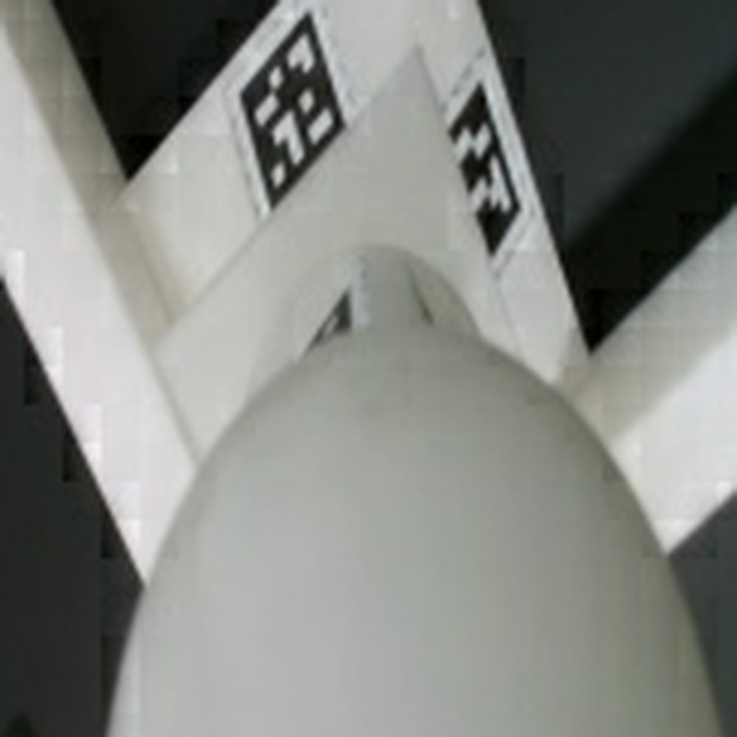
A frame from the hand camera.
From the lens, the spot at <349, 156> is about 128 mm away.
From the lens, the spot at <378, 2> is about 169 mm away.
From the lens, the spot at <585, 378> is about 196 mm away.
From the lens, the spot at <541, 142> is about 192 mm away.
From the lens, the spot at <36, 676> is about 215 mm away.
